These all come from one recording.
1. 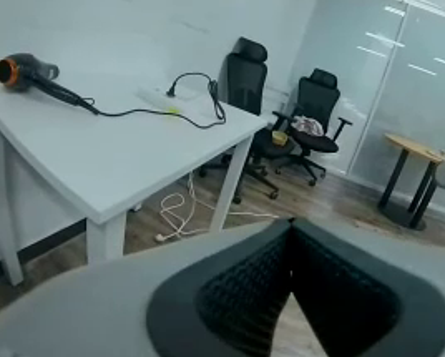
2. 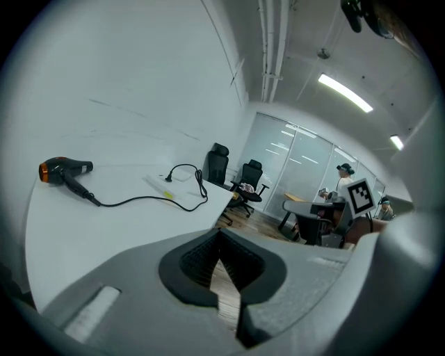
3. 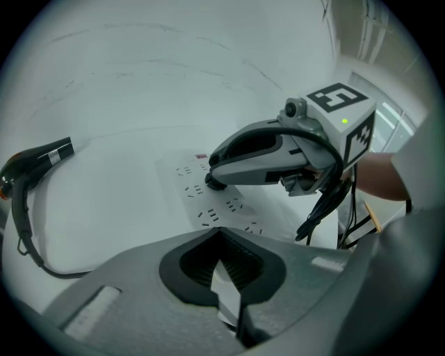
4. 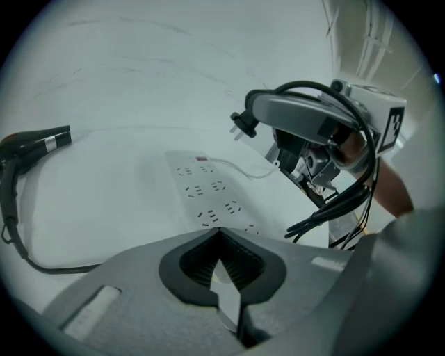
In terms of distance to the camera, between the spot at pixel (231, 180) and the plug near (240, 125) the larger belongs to the spot at pixel (231, 180).
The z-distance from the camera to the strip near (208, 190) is 0.16m.
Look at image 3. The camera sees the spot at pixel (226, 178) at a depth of 0.12m.
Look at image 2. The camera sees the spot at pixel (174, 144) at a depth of 0.84m.
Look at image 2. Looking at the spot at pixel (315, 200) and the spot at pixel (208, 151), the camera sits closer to the spot at pixel (208, 151).
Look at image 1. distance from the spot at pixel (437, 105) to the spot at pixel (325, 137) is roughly 1.45m
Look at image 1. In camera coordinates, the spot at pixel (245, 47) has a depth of 1.81m.
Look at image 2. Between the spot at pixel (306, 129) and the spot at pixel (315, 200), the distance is 1.84m.
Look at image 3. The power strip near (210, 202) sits 0.14m from the camera.
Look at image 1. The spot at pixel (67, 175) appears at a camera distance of 0.40m.
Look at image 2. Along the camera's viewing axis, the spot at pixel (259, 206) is 2.57m out.
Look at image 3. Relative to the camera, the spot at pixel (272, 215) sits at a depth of 0.18m.
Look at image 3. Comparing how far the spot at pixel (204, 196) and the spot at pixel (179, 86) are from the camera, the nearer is the spot at pixel (204, 196).
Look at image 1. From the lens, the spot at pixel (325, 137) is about 2.53m away.
